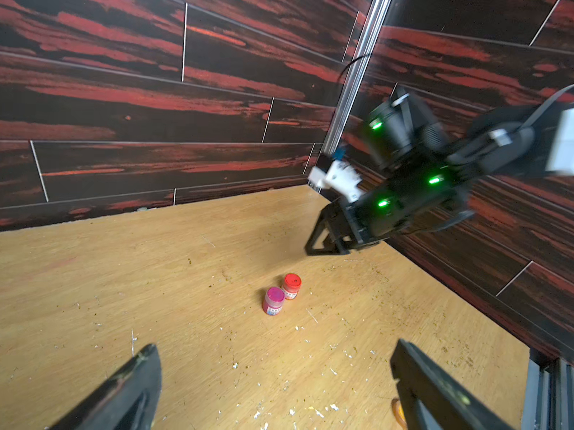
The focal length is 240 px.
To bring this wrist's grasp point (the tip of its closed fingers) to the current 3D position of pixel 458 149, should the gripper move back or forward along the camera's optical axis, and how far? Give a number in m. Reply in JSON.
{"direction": "forward", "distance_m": 0.141}

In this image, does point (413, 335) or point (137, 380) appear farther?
point (413, 335)

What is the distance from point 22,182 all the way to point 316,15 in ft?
2.12

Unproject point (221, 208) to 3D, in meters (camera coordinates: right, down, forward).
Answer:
(-0.168, -0.016, 0.613)

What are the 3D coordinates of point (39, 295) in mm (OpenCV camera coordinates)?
(-344, 105, 314)

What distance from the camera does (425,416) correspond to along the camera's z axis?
8.2 cm

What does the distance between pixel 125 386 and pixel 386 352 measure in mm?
447

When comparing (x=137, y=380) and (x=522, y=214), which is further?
(x=522, y=214)

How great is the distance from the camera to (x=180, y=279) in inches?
15.99

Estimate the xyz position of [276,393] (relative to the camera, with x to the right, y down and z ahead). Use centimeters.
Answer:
(-1.5, 22.0, 31.4)

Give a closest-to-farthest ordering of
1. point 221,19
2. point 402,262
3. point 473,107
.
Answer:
point 221,19 < point 473,107 < point 402,262

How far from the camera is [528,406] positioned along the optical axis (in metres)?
0.43

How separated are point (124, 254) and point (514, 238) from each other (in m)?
0.79

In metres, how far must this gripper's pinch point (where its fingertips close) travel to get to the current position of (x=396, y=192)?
0.24

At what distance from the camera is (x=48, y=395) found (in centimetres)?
24.2

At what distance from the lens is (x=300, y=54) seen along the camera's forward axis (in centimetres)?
58.3

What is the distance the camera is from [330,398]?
331mm

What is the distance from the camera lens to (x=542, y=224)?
0.52 meters

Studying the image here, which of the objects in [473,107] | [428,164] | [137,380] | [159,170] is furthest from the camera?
[473,107]

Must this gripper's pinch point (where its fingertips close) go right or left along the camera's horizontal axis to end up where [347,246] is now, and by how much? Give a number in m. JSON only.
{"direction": "right", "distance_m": 0.082}

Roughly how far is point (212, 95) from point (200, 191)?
221 millimetres

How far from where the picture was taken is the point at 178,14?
383 mm

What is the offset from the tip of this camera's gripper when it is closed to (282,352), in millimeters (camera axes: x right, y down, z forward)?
(-2, 143, 266)

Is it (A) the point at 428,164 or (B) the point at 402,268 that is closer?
(A) the point at 428,164

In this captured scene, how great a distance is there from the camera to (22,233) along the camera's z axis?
0.38m

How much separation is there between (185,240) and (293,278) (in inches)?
9.10

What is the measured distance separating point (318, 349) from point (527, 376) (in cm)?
42.9
